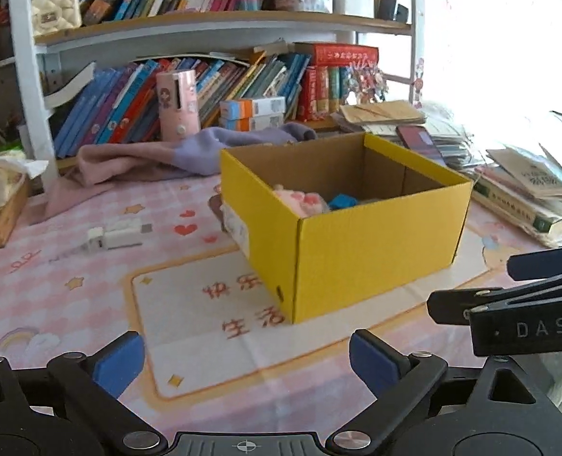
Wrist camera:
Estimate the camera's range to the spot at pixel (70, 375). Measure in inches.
The spot at pixel (70, 375) sits about 2.9in away.
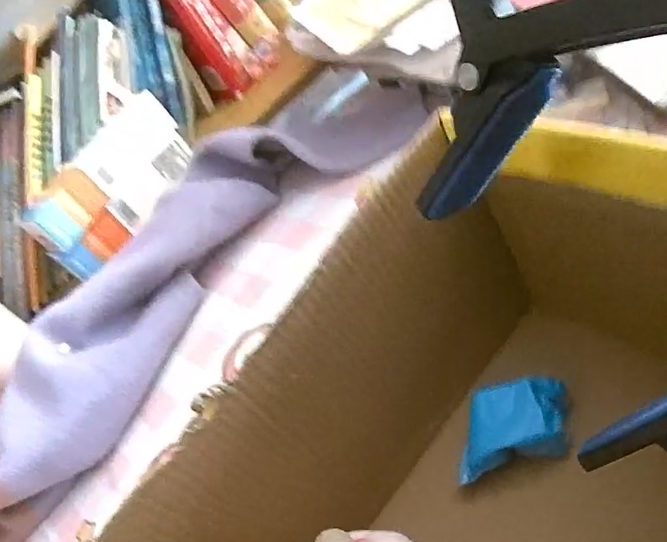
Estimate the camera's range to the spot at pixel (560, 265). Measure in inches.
The spot at pixel (560, 265) sits about 9.8in away.
